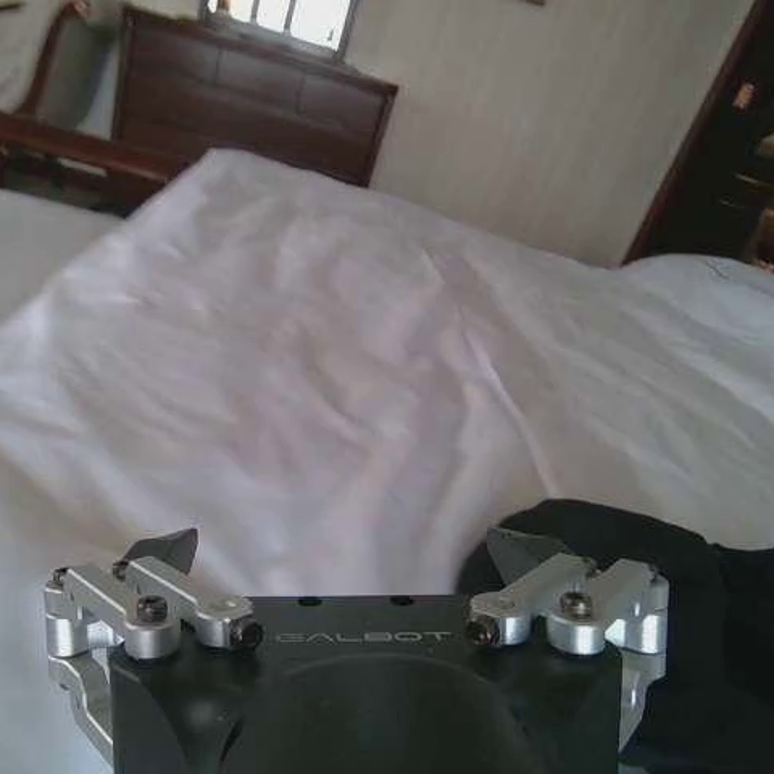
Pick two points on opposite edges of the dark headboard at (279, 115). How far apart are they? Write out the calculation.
Real span ≈ 110.3 cm
Edges: (120, 71), (379, 144)
Apparent span = √((379 - 120)² + (144 - 71)²) = 269 px
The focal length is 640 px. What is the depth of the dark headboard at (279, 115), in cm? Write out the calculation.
Distance = focal length × real span / apparent span = 640 × 110.3 / 269 = 262.4 cm
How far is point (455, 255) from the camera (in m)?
1.037
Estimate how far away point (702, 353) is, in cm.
87.7
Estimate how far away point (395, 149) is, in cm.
315.5
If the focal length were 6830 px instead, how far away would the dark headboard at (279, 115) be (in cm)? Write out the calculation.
Distance = focal length × real span / apparent span = 6830 × 110.3 / 269 = 2800.6 cm
